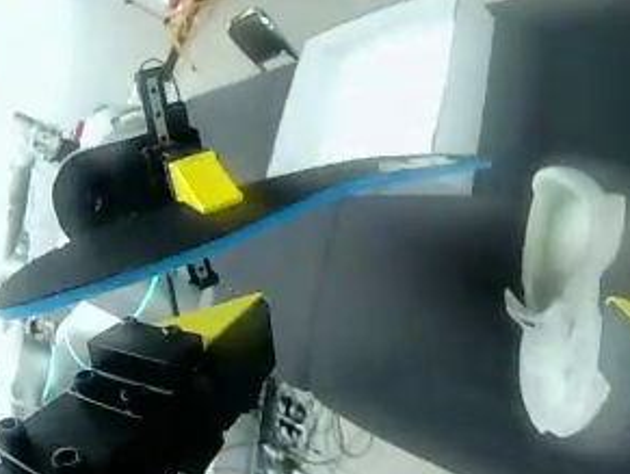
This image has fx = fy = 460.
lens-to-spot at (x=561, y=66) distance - 50.6 centimetres.
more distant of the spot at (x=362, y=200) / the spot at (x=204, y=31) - The spot at (x=204, y=31).
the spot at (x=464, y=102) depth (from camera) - 57.3 centimetres.
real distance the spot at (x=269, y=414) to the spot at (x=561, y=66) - 201.3 centimetres.
